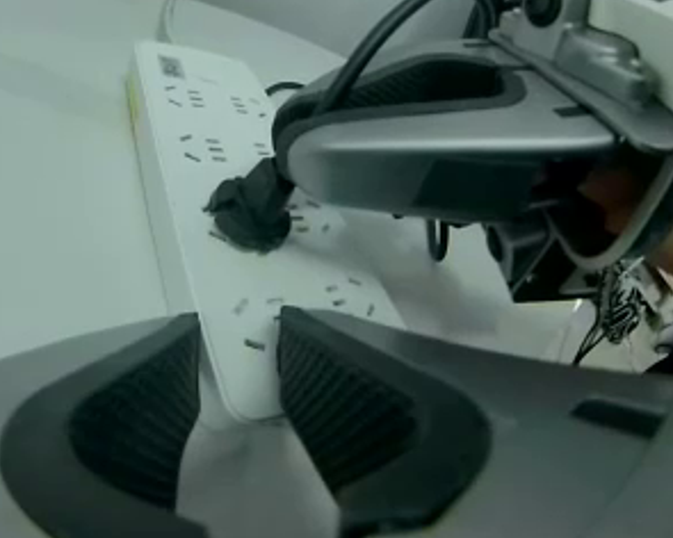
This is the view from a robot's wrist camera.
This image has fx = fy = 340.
**Point to the plug, then give the depth in m.**
column 245, row 215, 0.136 m

**Depth reading at the spot at column 153, row 208?**
Approximately 0.140 m.

